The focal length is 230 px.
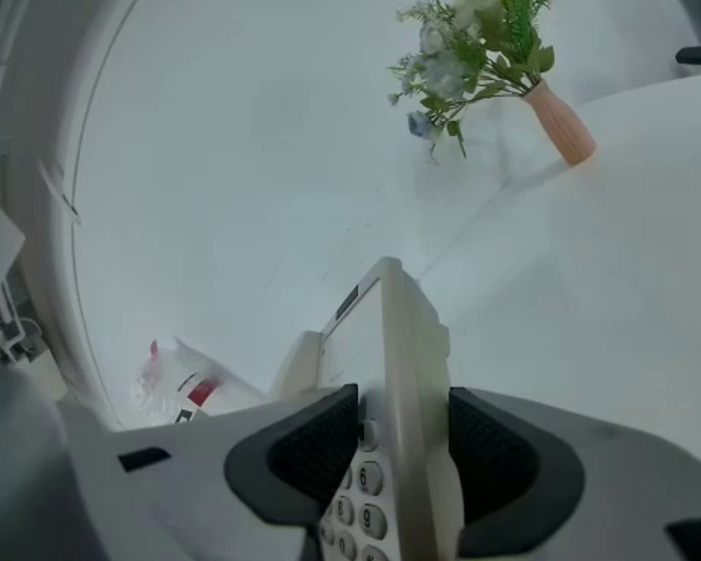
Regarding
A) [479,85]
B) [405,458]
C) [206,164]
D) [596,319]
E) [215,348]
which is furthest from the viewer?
[215,348]

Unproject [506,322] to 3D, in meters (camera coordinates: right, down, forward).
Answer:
(0.169, 0.048, 0.210)

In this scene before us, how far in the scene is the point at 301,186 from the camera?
1.654 feet

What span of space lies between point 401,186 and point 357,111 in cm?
18.5

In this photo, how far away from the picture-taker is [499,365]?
7.41 inches

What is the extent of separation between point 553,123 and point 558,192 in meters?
0.102

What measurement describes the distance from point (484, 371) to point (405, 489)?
17.5cm

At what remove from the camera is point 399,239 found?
0.506m

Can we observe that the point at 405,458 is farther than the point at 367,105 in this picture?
No

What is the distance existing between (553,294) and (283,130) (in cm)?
57.4

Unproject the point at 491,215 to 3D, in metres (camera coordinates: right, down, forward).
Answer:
(0.275, -0.132, 0.386)

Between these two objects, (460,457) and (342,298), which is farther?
(342,298)

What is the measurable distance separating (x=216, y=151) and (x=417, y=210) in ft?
1.685

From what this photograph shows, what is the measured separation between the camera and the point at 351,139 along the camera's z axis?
44.1 centimetres

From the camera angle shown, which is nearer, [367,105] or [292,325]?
[367,105]

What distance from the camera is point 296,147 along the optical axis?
1.544 feet

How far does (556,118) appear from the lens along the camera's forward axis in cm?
19.2

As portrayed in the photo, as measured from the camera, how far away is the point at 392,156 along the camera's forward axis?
437 mm

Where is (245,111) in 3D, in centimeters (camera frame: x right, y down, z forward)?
(-26.0, -38.5, 45.7)

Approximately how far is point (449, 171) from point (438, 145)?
58 mm

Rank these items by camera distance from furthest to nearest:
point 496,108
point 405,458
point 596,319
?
point 496,108
point 596,319
point 405,458

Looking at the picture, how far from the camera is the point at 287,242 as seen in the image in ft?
1.860

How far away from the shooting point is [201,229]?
0.604m
